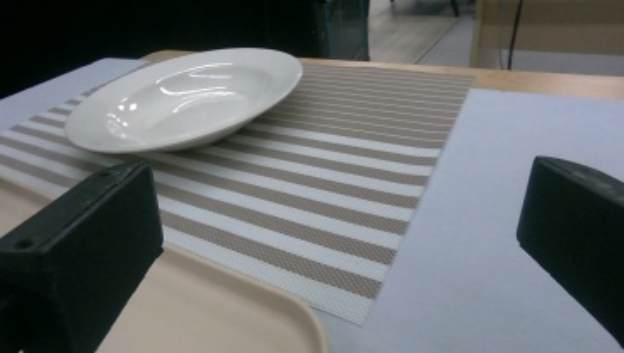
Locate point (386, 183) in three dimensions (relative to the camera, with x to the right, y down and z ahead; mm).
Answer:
(49, 5, 246)

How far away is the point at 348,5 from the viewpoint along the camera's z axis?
5.884 ft

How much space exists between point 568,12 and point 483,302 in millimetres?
1366

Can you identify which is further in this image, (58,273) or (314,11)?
(314,11)

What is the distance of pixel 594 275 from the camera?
7.3 centimetres

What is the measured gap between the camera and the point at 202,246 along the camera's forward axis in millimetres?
222

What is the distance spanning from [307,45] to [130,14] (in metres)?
0.797

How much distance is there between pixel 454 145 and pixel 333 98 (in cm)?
13.9

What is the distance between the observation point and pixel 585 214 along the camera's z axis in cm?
7.4

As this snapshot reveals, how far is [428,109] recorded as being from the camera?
322mm

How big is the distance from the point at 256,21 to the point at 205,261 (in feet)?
4.187

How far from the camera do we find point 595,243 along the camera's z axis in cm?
7.2

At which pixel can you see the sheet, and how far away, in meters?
[500,231], 0.199 meters

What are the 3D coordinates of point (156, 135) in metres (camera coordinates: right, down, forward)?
(-0.145, -0.038, 0.343)

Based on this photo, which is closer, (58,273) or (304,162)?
(58,273)

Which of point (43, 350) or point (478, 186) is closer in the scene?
point (43, 350)

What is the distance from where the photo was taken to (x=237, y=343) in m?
0.163

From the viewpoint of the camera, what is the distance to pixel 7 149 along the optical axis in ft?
1.228
